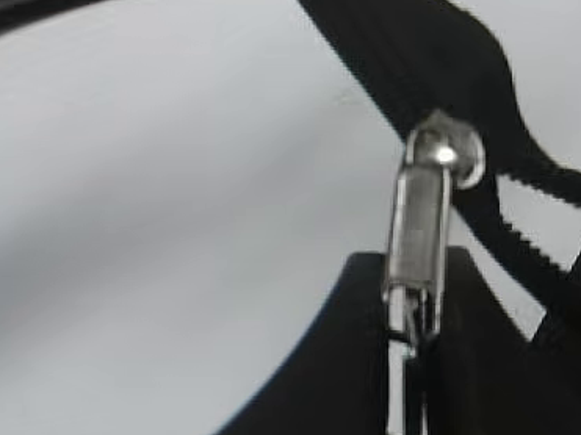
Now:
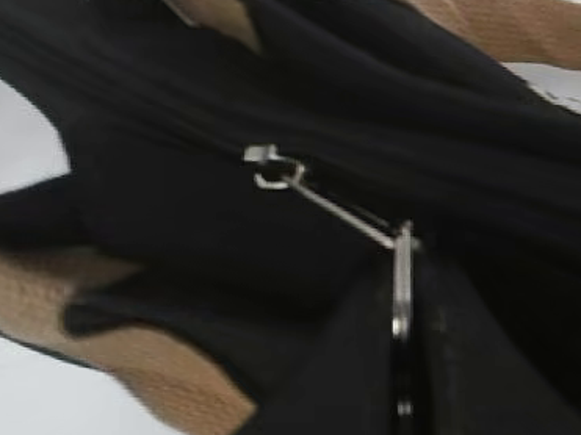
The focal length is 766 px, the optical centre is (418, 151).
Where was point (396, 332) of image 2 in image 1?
on the gripper
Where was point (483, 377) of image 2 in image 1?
on the gripper
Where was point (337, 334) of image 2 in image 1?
on the gripper
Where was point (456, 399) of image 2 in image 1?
on the gripper
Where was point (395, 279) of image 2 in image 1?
on the gripper
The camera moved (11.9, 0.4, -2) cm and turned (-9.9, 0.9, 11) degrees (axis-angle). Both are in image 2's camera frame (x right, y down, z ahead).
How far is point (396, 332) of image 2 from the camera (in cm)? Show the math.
In image 1: it moves with the camera, so can't triangulate
Depth by eye ≈ 9.5 cm
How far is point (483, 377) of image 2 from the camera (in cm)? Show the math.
In image 1: it moves with the camera, so can't triangulate
Depth by eye ≈ 8.2 cm
